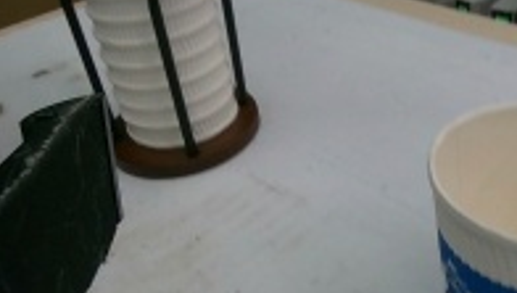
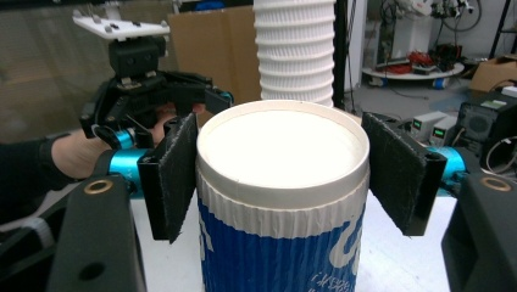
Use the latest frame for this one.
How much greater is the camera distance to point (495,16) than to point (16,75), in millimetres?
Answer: 574 millimeters.
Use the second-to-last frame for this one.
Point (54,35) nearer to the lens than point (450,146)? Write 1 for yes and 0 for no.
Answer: 0
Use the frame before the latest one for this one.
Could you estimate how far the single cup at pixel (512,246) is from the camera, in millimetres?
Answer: 163 millimeters.
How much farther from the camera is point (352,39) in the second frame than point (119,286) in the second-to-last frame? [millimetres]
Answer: 1961 millimeters.
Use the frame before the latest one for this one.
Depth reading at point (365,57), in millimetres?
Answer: 468 millimeters.
